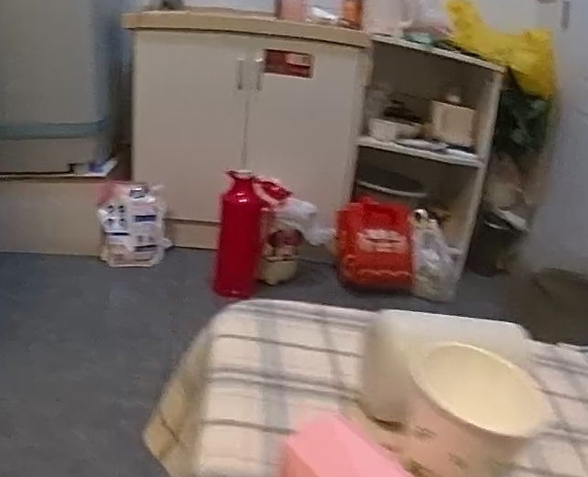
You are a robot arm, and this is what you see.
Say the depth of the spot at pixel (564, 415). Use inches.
~15.5 inches.
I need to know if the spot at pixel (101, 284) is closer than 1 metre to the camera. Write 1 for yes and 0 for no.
0
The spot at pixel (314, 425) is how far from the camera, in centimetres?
~25.3 centimetres.
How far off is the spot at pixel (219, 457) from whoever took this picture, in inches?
~11.1 inches.
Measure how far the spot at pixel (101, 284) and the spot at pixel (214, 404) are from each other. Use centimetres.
~135.4 centimetres.
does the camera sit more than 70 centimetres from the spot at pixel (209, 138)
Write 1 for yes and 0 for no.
1
